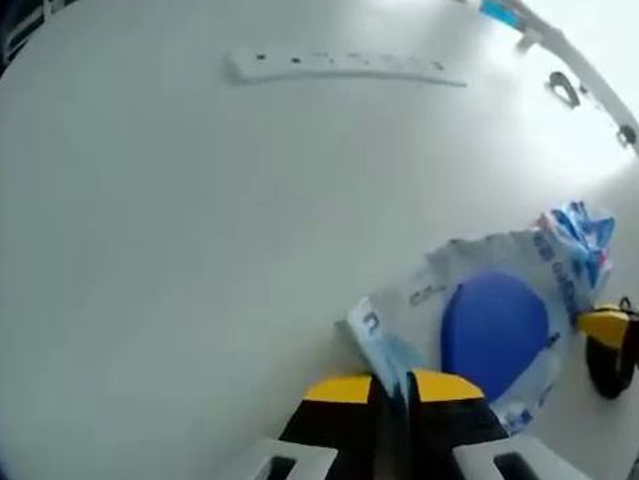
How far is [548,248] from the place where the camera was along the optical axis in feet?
0.604

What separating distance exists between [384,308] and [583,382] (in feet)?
0.735

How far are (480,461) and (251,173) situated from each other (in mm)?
179

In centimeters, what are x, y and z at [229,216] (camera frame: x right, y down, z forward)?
(-5.2, -1.4, 16.0)

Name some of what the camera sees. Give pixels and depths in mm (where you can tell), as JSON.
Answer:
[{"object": "clear printed bag", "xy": [428, 306]}, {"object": "white power strip", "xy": [344, 64], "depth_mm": 255}, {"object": "tissue pack", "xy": [578, 235]}, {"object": "white table", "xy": [194, 255], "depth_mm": 146}]

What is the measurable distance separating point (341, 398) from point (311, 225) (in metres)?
0.103

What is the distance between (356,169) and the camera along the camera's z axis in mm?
194

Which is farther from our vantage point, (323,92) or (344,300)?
(323,92)

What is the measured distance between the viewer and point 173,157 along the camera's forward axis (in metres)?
0.169

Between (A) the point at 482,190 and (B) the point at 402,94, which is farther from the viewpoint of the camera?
(B) the point at 402,94

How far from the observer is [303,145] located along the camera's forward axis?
0.194m

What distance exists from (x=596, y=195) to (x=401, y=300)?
44.7 cm

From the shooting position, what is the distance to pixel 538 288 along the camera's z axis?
0.561 feet

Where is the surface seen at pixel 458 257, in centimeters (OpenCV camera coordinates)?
(8.4, 1.0, 16.2)

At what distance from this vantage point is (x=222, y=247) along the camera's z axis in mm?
152

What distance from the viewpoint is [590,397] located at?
0.482 ft

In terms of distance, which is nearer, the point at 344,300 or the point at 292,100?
the point at 344,300

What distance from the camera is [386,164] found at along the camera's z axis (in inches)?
8.00
